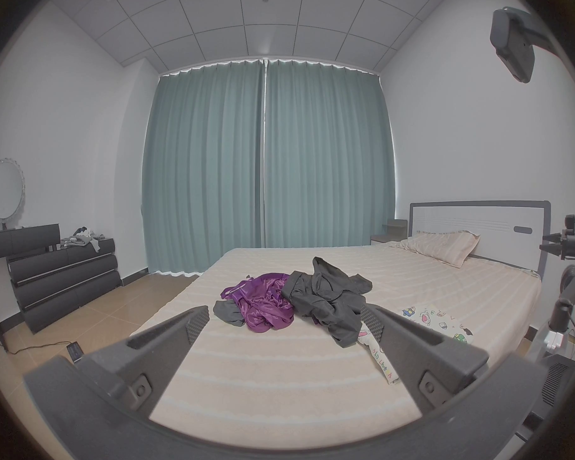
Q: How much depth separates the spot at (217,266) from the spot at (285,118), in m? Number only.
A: 0.69
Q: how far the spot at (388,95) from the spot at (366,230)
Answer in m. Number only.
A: 1.97
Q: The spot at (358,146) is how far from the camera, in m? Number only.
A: 1.81
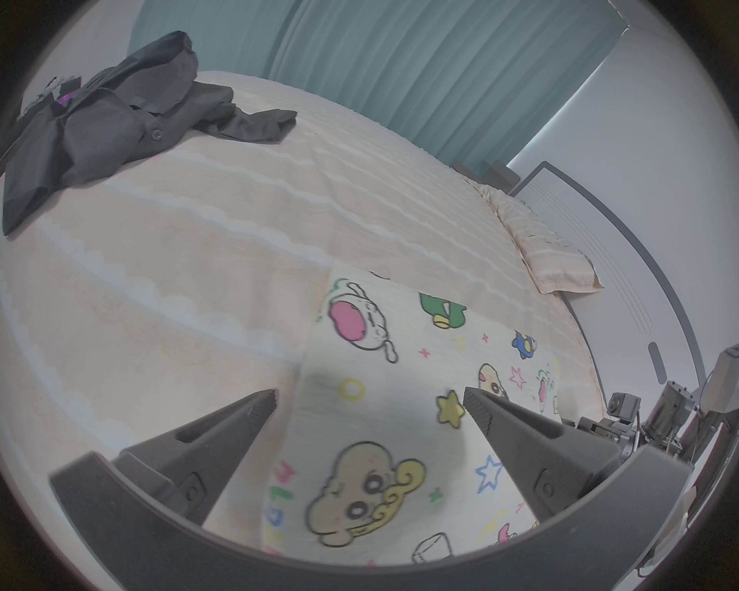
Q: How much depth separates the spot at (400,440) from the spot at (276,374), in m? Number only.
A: 0.02
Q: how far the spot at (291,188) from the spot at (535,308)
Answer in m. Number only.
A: 0.52
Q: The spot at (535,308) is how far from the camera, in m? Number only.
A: 0.37
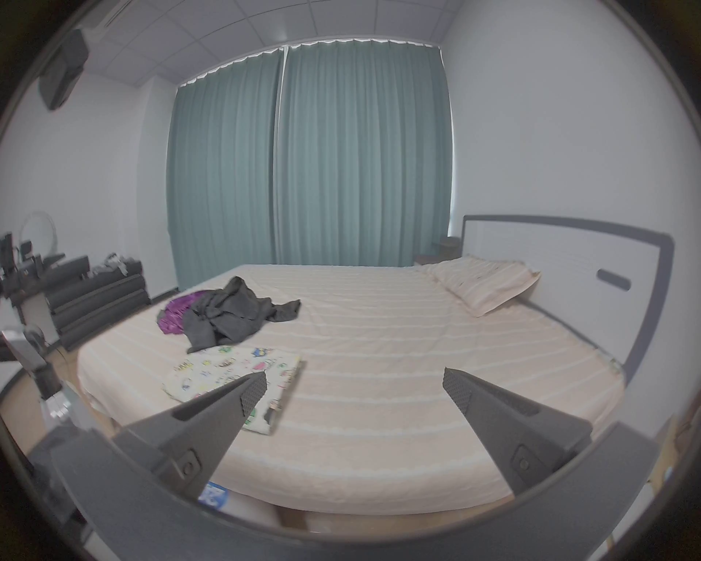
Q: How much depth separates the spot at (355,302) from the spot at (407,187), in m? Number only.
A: 0.80
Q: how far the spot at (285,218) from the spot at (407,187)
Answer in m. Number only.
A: 1.22
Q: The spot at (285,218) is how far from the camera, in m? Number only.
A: 1.76
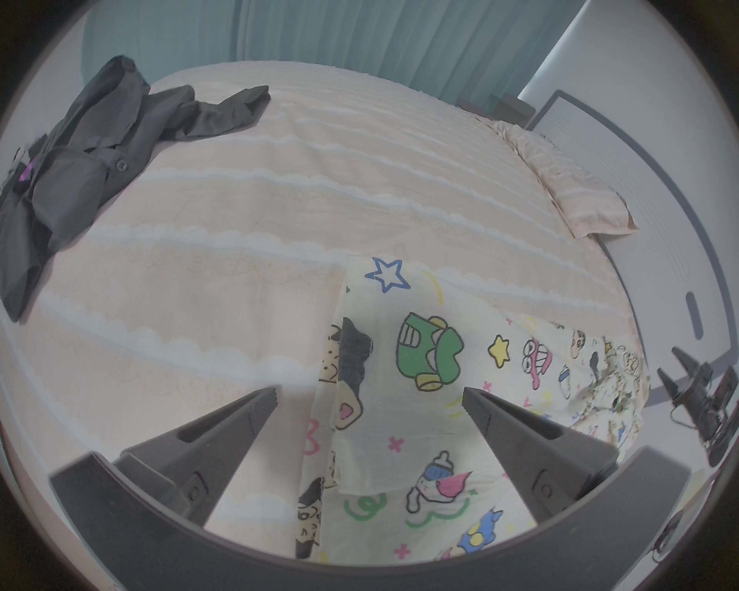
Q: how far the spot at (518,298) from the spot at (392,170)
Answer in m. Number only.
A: 0.20
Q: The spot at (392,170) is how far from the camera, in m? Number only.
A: 0.21
